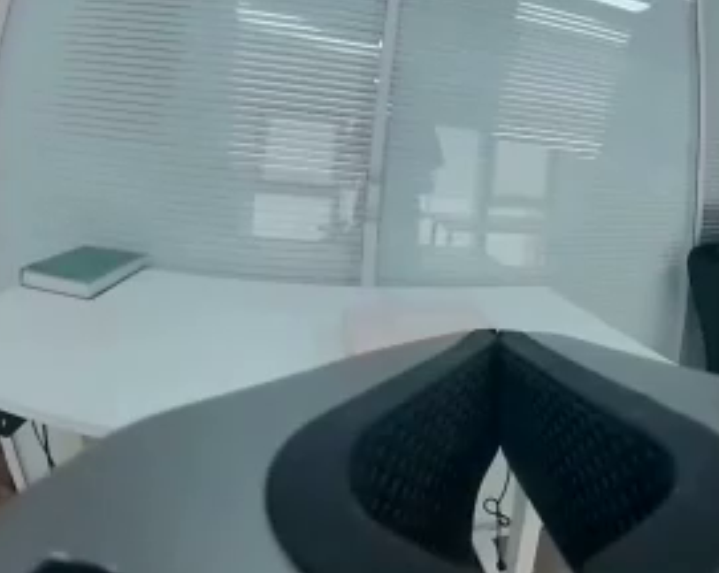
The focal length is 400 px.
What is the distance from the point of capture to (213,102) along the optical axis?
93.5 centimetres

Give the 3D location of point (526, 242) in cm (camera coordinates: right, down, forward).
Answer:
(45.8, -10.5, 106.3)

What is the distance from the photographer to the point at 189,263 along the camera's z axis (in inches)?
40.98

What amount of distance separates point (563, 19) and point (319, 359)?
1.09m

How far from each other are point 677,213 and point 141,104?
5.316 ft

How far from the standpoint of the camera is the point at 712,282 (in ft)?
3.21

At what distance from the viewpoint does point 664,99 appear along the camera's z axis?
3.072 ft

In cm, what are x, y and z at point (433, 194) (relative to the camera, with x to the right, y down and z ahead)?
(18.5, -23.1, 101.8)

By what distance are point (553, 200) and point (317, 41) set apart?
781 mm

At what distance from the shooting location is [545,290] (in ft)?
3.41

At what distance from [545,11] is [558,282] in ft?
2.69

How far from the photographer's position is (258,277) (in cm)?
105.3

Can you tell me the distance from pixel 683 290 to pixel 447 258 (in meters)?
0.88

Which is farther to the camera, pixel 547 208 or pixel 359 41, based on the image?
pixel 547 208

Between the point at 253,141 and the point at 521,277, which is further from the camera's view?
the point at 521,277

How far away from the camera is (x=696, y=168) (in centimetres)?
99.5

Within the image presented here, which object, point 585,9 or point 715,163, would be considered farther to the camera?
point 715,163

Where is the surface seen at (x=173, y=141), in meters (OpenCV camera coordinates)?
(-0.468, -0.317, 0.959)

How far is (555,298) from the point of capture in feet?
3.16

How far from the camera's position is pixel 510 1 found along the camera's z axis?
0.86 metres

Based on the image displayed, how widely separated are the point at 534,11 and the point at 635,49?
385 mm
